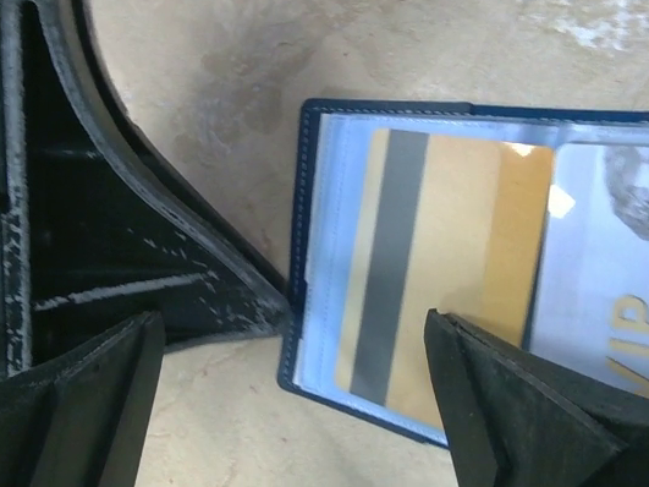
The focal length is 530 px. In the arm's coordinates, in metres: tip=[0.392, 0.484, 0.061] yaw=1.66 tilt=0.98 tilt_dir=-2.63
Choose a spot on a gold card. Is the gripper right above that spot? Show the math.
Gold card: at (455, 190)
Going straight down, the gripper lands at: (343, 290)
Error right in the picture ≈ 0.038 m
Error up in the picture ≈ 0.031 m
Picture right, in the arm's axes = (cos(yaw), sin(yaw)) = (cos(1.66), sin(1.66)) = (-0.089, 0.996)
Picture up, in the arm's axes = (-sin(yaw), cos(yaw)) = (-0.996, -0.089)
Move = error right × picture right + error up × picture up = 0.038 × (-0.089, 0.996) + 0.031 × (-0.996, -0.089) = (-0.034, 0.035) m
Goal = tip + move = (0.392, 0.484) + (-0.034, 0.035) = (0.358, 0.519) m
Distance to move = √((-0.034)² + 0.035²) = 0.049 m
Lined up (within 0.02 m)? 0.049 ≥ 0.02, so no
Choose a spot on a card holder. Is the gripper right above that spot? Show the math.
Card holder: at (351, 351)
Going straight down, the gripper lands at: (343, 290)
Error right in the picture ≈ 0.002 m
Error up in the picture ≈ -0.020 m
Picture right, in the arm's axes = (cos(yaw), sin(yaw)) = (cos(1.66), sin(1.66)) = (-0.089, 0.996)
Picture up, in the arm's axes = (-sin(yaw), cos(yaw)) = (-0.996, -0.089)
Move = error right × picture right + error up × picture up = 0.002 × (-0.089, 0.996) + (-0.020) × (-0.996, -0.089) = (0.020, 0.004) m
Goal = tip + move = (0.392, 0.484) + (0.020, 0.004) = (0.412, 0.488) m
Distance to move = √(0.020² + 0.004²) = 0.02040 m
Lined up (within 0.02 m)? 0.02040 ≥ 0.02, so no
